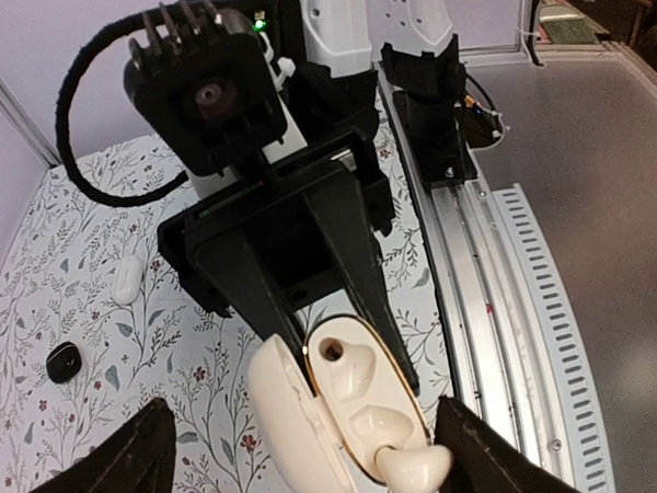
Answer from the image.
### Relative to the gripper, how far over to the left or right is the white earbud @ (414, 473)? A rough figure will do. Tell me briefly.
Around 0.03 m right.

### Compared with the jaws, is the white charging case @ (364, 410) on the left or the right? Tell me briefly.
Should be right.

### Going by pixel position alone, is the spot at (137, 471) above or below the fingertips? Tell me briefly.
In the 2D image, the spot at (137, 471) is below the fingertips.

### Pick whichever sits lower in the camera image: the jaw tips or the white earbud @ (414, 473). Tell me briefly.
In the camera image, the white earbud @ (414, 473) appears lower than the jaw tips.

